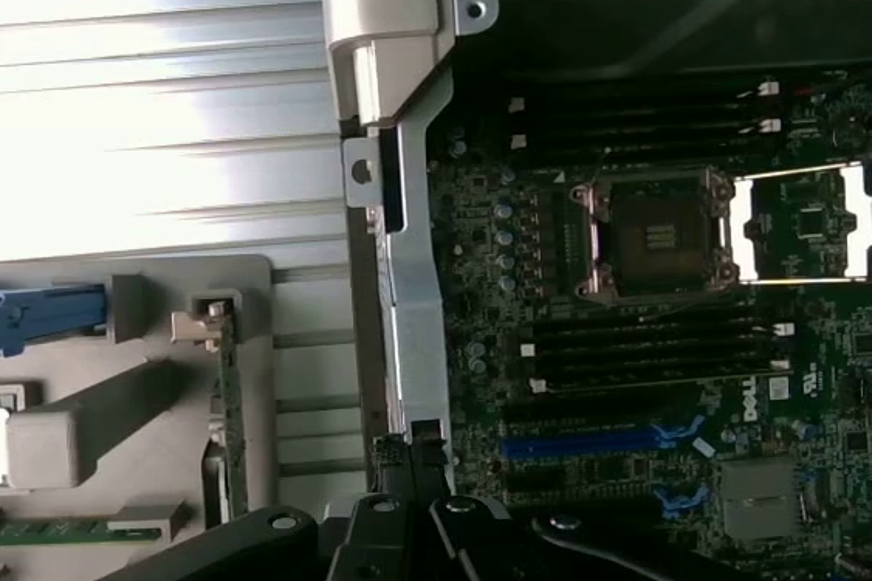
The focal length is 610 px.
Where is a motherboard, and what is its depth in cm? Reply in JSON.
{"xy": [652, 244], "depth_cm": 35.0}
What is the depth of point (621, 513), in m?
0.357
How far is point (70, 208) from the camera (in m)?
0.368
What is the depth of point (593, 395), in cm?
35.3
